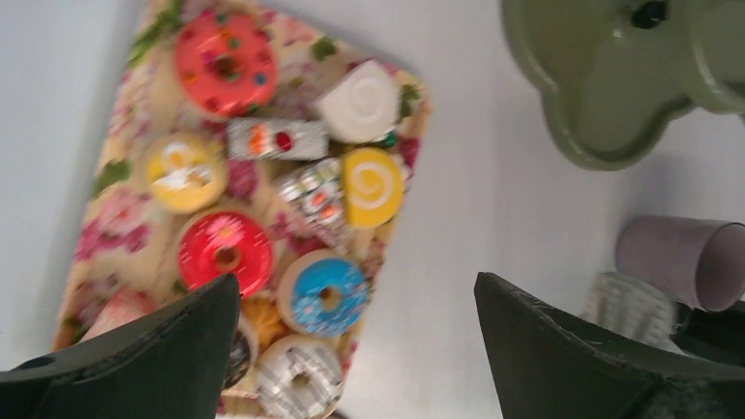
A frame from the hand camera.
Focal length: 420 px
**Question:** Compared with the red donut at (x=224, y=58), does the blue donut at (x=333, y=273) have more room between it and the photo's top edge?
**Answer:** yes

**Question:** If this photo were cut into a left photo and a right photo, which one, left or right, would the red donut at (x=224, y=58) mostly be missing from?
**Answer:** right

